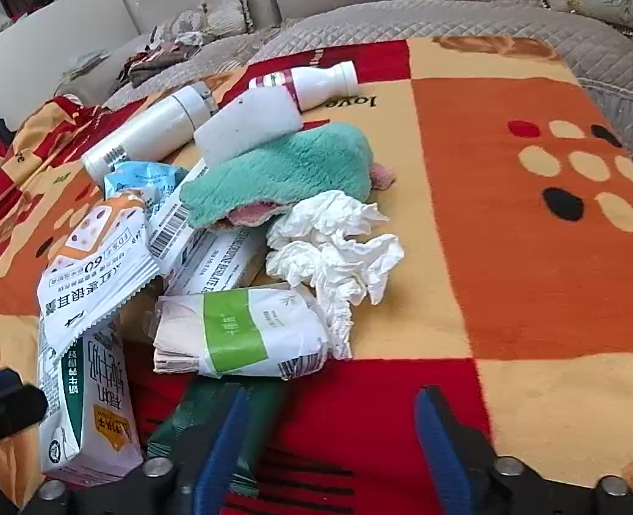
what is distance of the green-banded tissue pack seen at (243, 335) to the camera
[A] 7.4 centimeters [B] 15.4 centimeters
B
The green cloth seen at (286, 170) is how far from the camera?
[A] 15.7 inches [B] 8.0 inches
B
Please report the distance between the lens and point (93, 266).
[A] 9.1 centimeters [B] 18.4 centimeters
B
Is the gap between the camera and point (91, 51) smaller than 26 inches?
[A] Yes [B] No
B
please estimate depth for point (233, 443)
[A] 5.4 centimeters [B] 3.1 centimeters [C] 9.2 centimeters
C
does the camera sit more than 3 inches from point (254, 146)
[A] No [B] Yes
B
